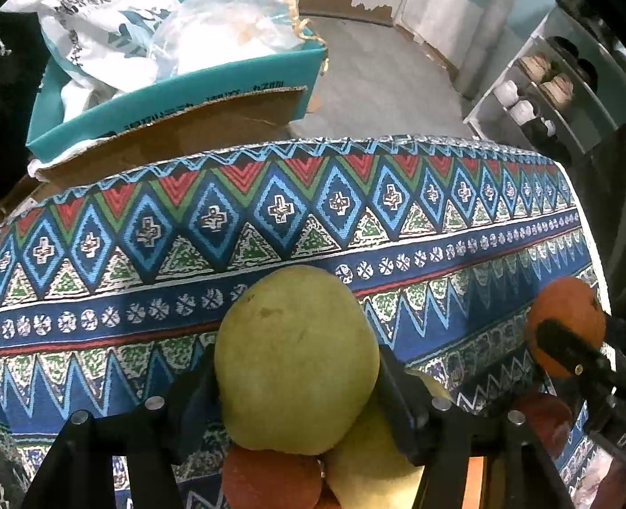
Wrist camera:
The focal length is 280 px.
### Looking at this photo, what's the depth of pixel 449,323, in cm? Digits only.
17

### Farther one, pixel 107,218 or pixel 453,307?
pixel 453,307

### Depth-wise, pixel 117,357 or pixel 276,392: which comes first?
pixel 276,392

